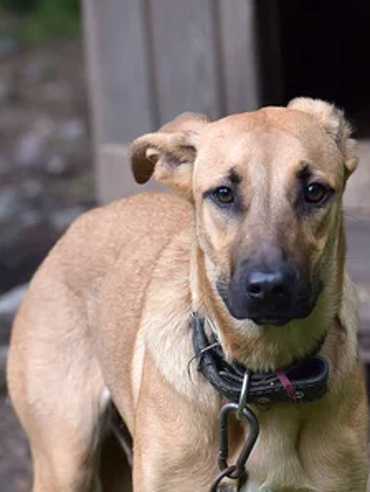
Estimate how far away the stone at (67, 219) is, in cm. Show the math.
Opposite edges: (55, 231), (80, 207)
Physical size ~ 22.3 cm
Size in pixels = sqrt((80 - 55)**2 + (231 - 207)**2) = 35 px
Focal length ~ 1450 px
Depth = focal length * physical size / size in pixels = 1450 * 22.3 / 35 = 923.9 cm
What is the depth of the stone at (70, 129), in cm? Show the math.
Opposite edges: (58, 130), (84, 130)
Physical size ~ 20.3 cm
Size in pixels = 84 - 58 = 26 px
Depth = focal length * physical size / size in pixels = 1450 * 20.3 / 26 = 1132.1 cm
